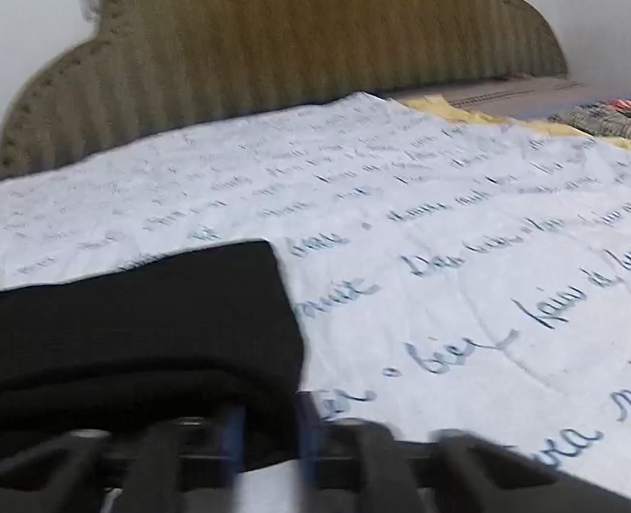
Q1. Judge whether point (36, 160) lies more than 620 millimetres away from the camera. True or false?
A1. True.

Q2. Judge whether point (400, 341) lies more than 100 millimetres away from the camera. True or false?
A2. True.

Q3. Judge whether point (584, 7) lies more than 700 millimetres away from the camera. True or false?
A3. True.

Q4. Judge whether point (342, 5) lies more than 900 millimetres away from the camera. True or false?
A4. True.

